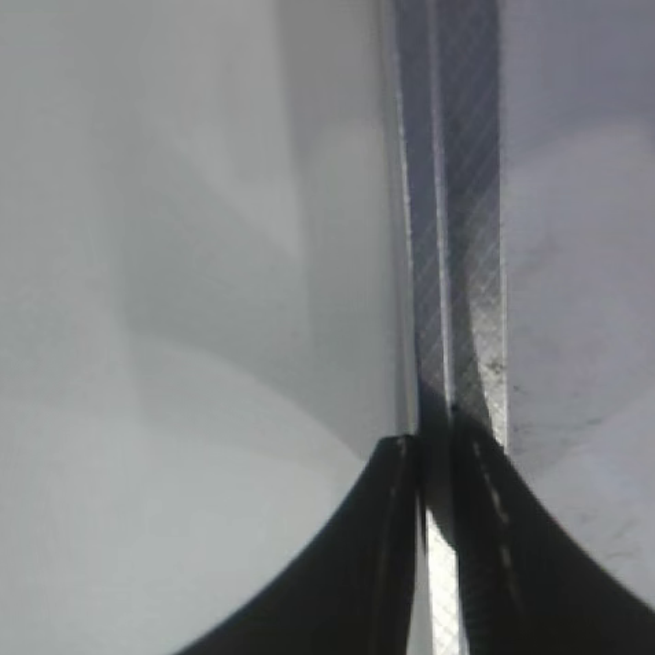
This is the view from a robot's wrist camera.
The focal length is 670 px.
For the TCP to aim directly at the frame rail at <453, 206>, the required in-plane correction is 0 cm right and 5 cm up.
